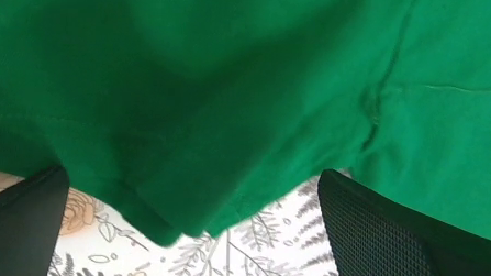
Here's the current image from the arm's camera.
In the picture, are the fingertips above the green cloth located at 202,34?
no

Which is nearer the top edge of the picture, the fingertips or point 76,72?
point 76,72

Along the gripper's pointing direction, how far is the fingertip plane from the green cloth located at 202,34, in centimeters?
2.3cm

